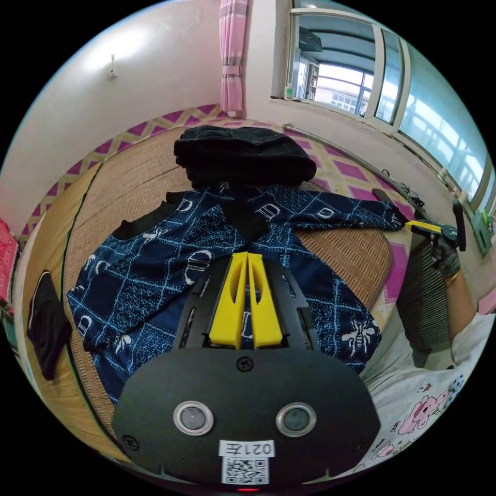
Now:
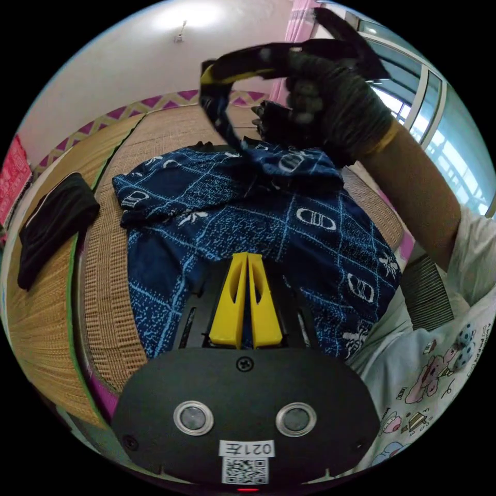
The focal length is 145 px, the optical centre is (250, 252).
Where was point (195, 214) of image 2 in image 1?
[123, 339]
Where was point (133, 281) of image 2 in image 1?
[108, 393]
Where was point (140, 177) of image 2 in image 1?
[83, 289]
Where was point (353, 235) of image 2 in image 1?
hidden
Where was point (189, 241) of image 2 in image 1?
[125, 369]
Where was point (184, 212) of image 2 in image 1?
[116, 338]
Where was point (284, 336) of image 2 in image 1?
on the gripper
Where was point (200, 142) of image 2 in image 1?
[123, 223]
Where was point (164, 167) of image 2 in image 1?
[96, 272]
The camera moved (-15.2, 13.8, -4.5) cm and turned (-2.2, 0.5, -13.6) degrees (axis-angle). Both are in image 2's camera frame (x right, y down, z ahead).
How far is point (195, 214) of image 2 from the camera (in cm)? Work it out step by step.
Same point in image 1: (123, 339)
Lens distortion: too large to triangulate
Depth ≈ 20.3 cm
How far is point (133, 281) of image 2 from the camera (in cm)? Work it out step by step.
Same point in image 1: (108, 393)
Lens distortion: too large to triangulate
Depth ≈ 14.2 cm
